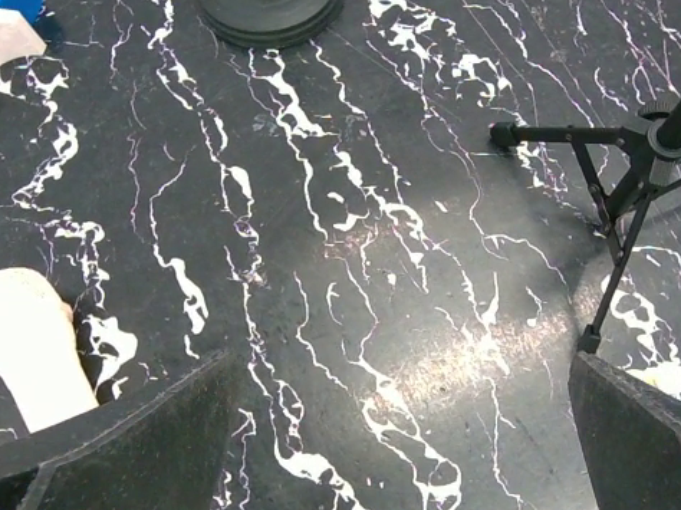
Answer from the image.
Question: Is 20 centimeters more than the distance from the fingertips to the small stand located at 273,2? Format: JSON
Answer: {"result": false}

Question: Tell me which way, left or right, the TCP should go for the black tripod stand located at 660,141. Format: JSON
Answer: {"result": "right"}

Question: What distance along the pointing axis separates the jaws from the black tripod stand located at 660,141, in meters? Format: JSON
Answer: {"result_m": 0.153}

